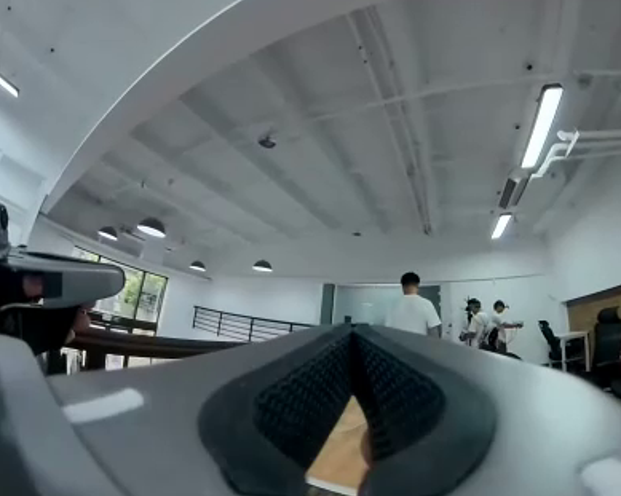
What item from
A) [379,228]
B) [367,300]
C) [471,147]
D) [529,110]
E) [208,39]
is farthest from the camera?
[367,300]

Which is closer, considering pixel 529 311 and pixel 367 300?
pixel 529 311

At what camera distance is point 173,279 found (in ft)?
26.254

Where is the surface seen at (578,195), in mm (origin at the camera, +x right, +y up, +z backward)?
(4281, 673, -2358)

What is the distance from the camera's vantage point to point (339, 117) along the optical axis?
2621 millimetres

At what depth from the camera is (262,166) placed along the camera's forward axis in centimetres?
387.3

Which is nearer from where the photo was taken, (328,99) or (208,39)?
(208,39)

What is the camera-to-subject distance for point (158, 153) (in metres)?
3.810

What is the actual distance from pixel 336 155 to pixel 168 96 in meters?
2.596

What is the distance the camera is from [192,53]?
0.823m

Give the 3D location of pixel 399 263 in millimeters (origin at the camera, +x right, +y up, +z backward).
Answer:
(2146, -431, -5588)

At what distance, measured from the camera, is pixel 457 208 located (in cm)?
404.4

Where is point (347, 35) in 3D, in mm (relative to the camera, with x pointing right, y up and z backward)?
(252, 1852, -1597)

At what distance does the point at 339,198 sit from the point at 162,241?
519.7cm

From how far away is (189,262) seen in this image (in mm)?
7421

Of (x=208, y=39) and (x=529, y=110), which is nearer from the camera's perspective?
(x=208, y=39)

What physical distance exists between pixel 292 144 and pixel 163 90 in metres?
2.425

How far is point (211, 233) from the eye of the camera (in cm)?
709.3

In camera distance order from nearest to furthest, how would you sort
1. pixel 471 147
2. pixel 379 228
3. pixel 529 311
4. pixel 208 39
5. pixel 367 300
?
1. pixel 208 39
2. pixel 471 147
3. pixel 529 311
4. pixel 379 228
5. pixel 367 300

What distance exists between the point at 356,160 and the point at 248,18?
295.0cm

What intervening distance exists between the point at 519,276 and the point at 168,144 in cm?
736.4

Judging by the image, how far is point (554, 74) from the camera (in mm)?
1022

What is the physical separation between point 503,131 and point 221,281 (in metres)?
8.323
